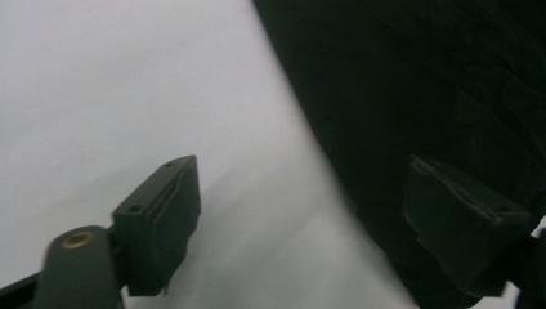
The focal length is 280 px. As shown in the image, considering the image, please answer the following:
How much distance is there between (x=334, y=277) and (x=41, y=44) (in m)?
0.172

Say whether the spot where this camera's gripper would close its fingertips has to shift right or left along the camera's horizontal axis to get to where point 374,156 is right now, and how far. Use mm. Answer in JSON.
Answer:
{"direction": "right", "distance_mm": 42}

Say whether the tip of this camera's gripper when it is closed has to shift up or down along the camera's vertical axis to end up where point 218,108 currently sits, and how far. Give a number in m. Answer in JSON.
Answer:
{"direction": "up", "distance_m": 0.031}

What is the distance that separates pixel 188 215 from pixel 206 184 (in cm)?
3.8

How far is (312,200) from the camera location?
0.438ft

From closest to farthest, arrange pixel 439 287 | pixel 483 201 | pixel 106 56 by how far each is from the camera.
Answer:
pixel 483 201 < pixel 439 287 < pixel 106 56

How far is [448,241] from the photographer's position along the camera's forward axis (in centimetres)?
7.5

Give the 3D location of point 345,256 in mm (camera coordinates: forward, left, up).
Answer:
(127, -33, -46)

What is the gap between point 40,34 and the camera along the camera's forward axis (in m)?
0.133

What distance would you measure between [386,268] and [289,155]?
66 mm

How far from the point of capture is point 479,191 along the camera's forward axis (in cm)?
7.2

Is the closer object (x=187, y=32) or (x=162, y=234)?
(x=162, y=234)

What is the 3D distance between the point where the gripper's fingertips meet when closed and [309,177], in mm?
26

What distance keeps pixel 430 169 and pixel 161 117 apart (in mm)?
113

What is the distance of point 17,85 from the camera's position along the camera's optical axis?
121 millimetres

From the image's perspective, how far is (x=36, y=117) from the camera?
11.8 cm

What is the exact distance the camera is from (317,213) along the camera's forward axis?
13.2cm

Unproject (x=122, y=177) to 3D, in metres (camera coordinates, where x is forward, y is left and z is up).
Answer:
(0.117, 0.063, -0.009)

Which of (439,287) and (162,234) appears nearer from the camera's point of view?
(162,234)

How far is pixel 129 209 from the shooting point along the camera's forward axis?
0.065 meters

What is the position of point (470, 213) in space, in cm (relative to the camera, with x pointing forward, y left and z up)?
(6.8, -4.8, -1.4)

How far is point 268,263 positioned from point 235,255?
0.048 ft

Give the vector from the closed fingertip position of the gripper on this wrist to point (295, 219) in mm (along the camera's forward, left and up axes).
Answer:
(15, -1, -22)

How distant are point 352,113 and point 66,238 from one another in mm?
132

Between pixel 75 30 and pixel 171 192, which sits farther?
pixel 75 30

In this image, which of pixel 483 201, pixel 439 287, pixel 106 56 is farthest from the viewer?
pixel 106 56

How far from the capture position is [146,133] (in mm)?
127
